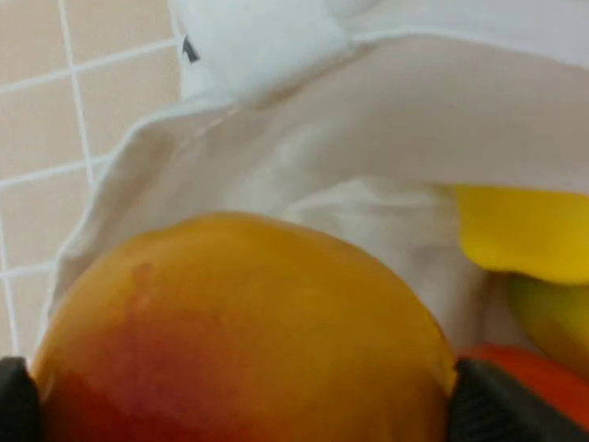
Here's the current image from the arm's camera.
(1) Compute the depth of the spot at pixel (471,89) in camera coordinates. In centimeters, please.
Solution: 18.0 centimeters
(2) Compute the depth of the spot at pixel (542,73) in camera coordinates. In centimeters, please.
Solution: 17.2 centimeters
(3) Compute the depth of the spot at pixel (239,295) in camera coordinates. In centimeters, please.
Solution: 9.9 centimeters
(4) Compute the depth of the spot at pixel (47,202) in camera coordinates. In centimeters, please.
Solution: 28.9 centimeters
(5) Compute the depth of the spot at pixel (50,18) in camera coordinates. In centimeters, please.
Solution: 29.0 centimeters
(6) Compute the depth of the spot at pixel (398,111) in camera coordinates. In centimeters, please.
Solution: 19.3 centimeters
